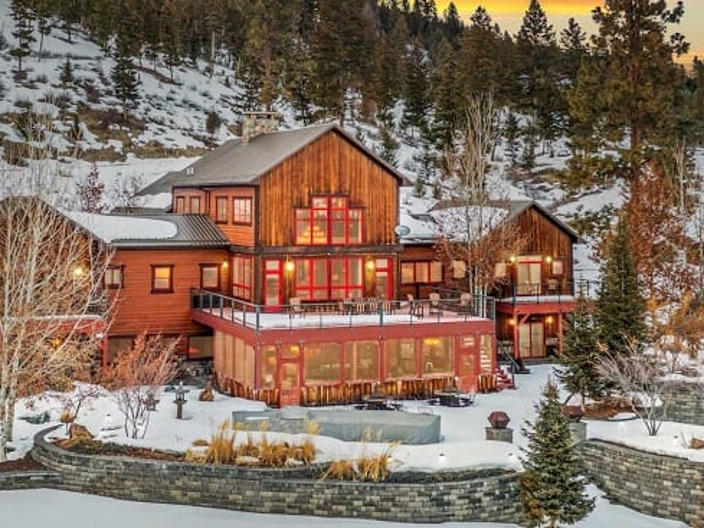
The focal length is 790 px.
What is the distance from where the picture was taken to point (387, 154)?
6505 centimetres

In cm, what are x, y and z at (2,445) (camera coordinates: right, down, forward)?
(-826, 429, 1844)

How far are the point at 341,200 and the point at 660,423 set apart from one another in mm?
13079

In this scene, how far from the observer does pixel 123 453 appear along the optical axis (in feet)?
59.7

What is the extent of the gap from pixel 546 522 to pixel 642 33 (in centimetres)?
2786

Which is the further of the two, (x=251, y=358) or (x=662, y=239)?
(x=662, y=239)

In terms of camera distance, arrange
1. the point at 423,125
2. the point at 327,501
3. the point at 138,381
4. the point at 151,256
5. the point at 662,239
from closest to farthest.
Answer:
the point at 327,501 → the point at 138,381 → the point at 151,256 → the point at 662,239 → the point at 423,125

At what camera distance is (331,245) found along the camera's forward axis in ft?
95.6

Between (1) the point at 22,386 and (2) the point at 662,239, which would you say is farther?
(2) the point at 662,239

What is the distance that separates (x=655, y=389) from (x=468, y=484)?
8.79m

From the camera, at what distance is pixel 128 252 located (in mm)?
27491

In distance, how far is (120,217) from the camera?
28750 millimetres

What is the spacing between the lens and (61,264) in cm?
2276

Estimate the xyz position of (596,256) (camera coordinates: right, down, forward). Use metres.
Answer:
(11.38, -0.37, 38.02)

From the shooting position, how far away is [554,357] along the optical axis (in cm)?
3156

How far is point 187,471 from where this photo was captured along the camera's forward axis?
17241 mm

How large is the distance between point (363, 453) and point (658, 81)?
2714 cm

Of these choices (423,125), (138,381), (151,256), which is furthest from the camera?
(423,125)

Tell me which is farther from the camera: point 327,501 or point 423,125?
point 423,125

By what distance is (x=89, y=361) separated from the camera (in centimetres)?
2225

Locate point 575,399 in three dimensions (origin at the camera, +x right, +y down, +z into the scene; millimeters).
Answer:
(7202, 4364, 26628)

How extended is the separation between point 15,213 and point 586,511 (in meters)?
16.8

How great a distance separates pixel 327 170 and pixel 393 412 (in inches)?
419
